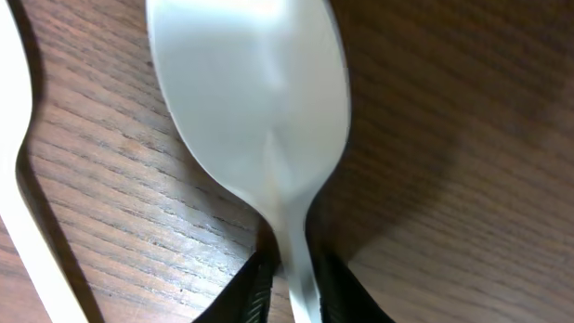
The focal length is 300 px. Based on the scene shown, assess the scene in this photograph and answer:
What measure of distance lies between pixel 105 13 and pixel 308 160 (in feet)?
0.189

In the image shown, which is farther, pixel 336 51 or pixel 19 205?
pixel 19 205

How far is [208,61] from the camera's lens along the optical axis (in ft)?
0.214

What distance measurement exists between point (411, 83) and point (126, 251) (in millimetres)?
98

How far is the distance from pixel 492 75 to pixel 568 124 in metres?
0.025

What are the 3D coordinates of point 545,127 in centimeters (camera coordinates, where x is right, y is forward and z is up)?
(6.6, 7.5, 0.9)

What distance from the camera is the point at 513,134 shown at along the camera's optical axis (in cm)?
7.6

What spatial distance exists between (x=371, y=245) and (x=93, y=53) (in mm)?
91

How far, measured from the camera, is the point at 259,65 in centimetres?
6.5

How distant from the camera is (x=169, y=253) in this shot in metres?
0.096

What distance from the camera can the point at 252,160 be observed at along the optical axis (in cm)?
7.6

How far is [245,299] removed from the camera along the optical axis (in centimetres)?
6.4

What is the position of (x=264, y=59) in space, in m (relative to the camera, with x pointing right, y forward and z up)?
(-0.005, 0.064, 0.022)

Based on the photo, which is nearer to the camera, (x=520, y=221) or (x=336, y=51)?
(x=336, y=51)

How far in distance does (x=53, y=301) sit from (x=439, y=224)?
13.2 cm

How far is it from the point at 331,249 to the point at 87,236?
0.250 feet

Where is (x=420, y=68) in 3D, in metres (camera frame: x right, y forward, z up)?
(0.031, 0.070, 0.022)

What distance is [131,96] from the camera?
7.5cm

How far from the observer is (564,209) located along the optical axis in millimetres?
85

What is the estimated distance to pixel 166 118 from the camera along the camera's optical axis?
0.077 metres

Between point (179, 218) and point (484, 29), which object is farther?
point (179, 218)
